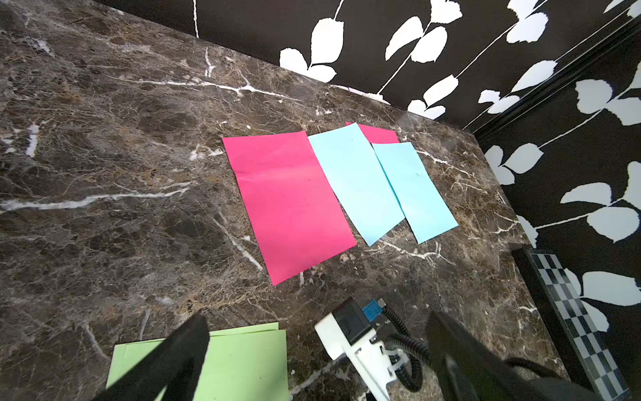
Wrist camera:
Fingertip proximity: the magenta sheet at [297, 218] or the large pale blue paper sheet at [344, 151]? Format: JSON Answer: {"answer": "magenta sheet"}
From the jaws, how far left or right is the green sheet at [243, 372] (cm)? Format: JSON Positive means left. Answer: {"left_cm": 7.1}
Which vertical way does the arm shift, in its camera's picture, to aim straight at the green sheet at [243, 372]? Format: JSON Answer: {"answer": "down"}
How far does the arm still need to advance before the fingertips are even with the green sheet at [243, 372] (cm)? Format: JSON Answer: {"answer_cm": 6.3}
